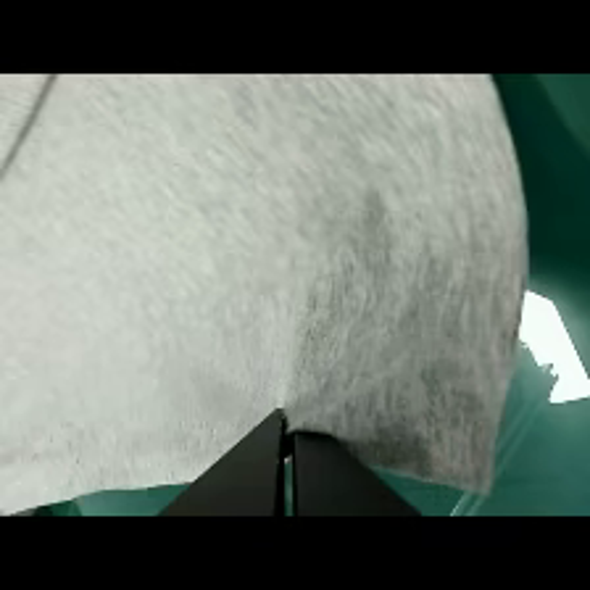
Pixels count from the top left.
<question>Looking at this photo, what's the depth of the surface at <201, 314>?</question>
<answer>It's roughly 269mm from the lens.</answer>
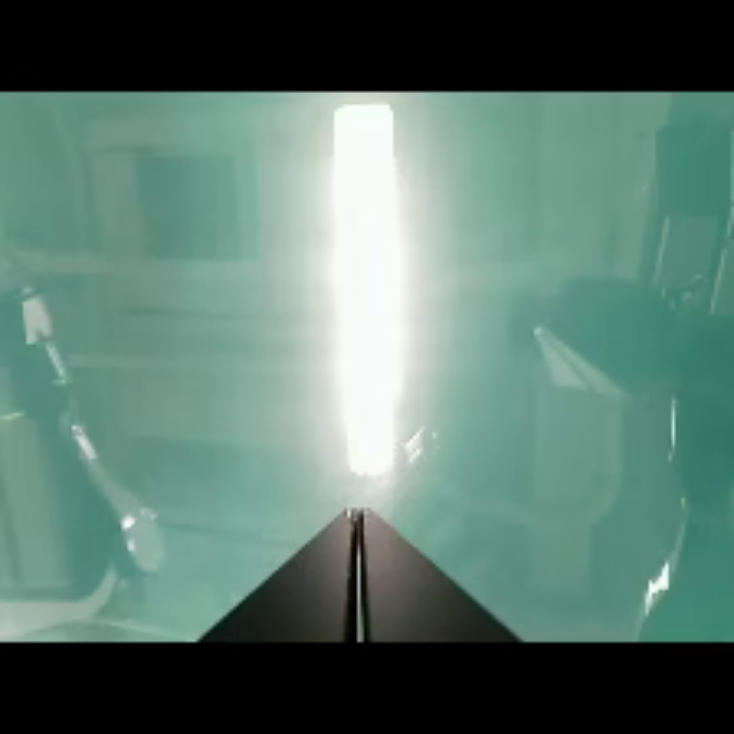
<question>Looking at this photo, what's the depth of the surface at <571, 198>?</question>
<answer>It's roughly 253mm from the lens.</answer>
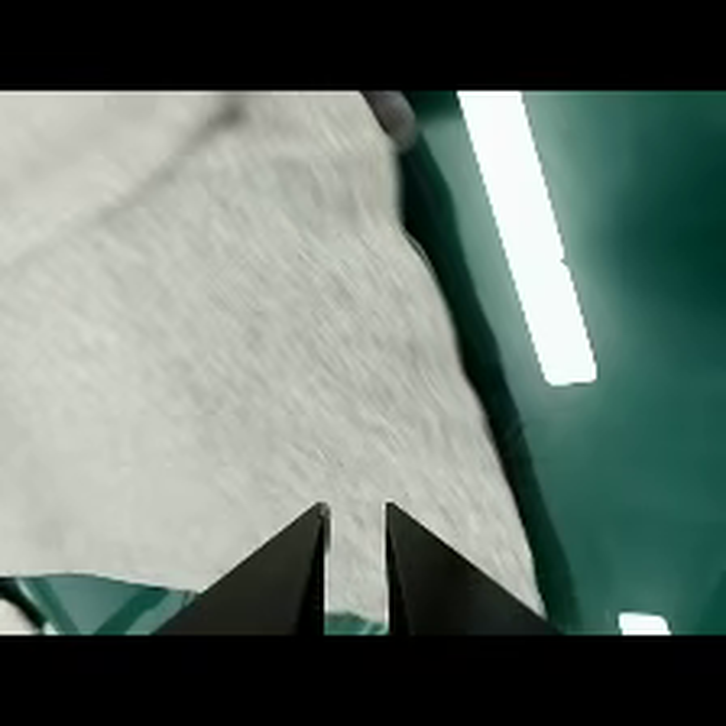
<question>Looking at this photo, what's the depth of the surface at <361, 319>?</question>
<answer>It's roughly 261mm from the lens.</answer>
